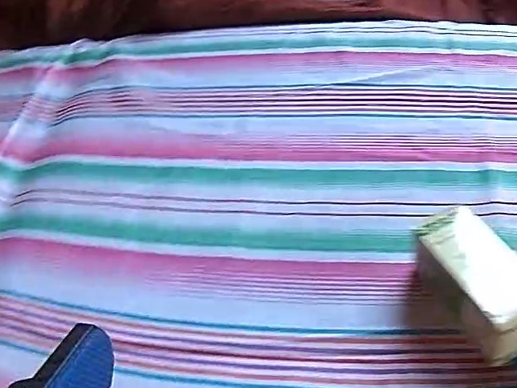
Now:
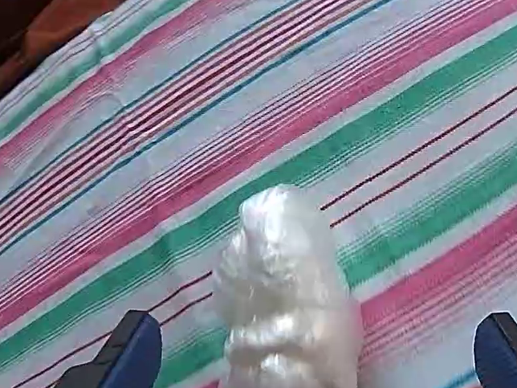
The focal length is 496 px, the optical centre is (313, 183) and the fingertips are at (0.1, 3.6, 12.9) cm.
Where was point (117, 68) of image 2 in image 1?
[466, 61]
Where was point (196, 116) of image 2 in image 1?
out of view
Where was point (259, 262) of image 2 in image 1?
out of view
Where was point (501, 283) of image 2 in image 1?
out of view
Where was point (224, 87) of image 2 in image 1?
out of view
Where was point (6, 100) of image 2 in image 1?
[354, 26]
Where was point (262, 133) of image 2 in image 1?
out of view
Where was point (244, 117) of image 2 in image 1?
out of view
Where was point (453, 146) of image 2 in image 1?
out of view
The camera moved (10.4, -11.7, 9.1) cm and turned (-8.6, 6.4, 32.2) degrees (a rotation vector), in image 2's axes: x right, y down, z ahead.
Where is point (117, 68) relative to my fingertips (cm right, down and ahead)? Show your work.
In image 1: (466, 61)
Lens distortion: too large to triangulate
Depth by eye ≈ 24.7 cm
Right of the camera ≈ -10.6 cm
Down from the camera ≈ -6.2 cm
Offset = (right, down, depth) − fingertips = (-10.6, -6.2, 24.7) − (0.1, 3.6, 12.9) = (-10.7, -9.8, 11.8) cm
Between the fingers? no
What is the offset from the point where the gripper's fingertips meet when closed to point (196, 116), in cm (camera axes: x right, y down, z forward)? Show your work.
In image 1: out of view, so can't triangulate
Depth by eye ≈ 21.7 cm
Right of the camera ≈ -5.3 cm
Down from the camera ≈ -3.0 cm
Offset = (right, down, depth) − fingertips = (-5.3, -3.0, 21.7) − (0.1, 3.6, 12.9) = (-5.4, -6.6, 8.8) cm
Between the fingers? no
